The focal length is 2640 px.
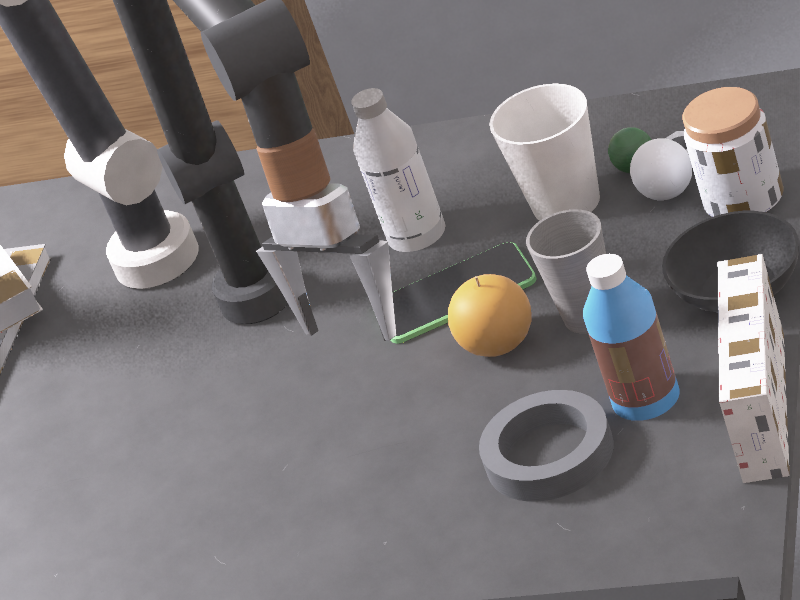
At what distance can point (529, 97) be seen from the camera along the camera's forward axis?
2.445 meters

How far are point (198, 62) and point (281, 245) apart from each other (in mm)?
1468

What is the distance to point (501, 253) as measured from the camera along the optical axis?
95.41 inches

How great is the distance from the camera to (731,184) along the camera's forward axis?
7.665ft

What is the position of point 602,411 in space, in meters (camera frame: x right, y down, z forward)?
(0.168, 0.092, 2.186)

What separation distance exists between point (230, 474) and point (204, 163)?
0.283 m

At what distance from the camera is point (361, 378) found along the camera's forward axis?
2.354 meters

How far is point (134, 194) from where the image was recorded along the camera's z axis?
2.500 metres

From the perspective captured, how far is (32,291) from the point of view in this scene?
2.608 metres

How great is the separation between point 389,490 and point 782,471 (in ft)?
1.115

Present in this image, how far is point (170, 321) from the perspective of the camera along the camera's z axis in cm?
250.8

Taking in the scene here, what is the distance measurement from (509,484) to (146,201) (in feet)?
1.807

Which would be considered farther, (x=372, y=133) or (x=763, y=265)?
(x=372, y=133)

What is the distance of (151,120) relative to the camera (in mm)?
3487

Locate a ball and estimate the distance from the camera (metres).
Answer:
(626,147), 2.446 metres

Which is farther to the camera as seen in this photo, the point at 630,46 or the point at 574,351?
the point at 630,46

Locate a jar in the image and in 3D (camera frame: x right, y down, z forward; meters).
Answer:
[731,152], at (0.291, -0.129, 2.315)

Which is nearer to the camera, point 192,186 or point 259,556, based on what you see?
point 259,556

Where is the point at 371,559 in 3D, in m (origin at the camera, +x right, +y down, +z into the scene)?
(-0.023, 0.213, 2.165)
